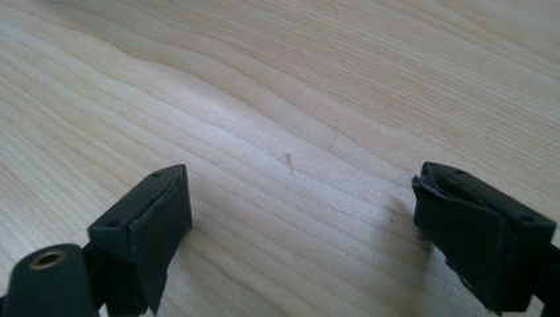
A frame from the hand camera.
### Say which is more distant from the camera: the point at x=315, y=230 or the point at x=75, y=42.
The point at x=75, y=42

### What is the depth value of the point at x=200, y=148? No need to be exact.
12 centimeters

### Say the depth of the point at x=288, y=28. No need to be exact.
15 centimeters

